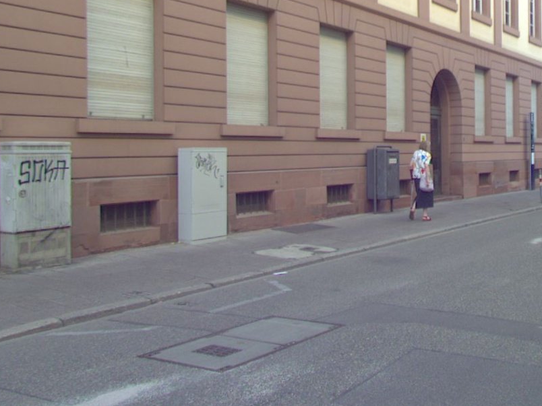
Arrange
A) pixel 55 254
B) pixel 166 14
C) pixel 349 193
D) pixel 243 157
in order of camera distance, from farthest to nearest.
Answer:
1. pixel 349 193
2. pixel 243 157
3. pixel 166 14
4. pixel 55 254

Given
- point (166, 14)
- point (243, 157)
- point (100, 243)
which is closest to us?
point (100, 243)

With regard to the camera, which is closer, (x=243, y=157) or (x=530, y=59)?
(x=243, y=157)

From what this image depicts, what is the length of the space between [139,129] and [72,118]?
106 cm

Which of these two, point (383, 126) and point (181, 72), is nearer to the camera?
point (181, 72)

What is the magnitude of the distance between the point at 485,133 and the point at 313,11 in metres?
9.85

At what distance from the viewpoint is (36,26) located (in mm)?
9154

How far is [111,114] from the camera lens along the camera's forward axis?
10333 mm

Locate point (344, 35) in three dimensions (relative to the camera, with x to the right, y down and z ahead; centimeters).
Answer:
(164, -366, 1481)

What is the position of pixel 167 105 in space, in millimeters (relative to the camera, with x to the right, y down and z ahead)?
(-1566, -1489, 10809)

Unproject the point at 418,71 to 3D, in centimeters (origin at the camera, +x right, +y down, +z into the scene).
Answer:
(384, -335, 1709)

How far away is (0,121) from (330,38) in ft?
24.9

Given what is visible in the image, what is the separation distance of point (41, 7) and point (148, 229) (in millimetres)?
3396

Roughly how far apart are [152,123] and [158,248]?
1.82 meters

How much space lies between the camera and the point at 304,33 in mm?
13366

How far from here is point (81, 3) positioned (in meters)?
9.58

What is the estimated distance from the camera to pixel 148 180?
1056cm

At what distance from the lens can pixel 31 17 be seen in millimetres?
9124

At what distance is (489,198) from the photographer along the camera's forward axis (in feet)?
66.0

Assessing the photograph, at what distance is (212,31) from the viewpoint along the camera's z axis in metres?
11.5

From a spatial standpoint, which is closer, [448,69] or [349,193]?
[349,193]

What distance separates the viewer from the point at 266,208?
1284cm

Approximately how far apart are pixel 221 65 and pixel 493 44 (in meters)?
12.7
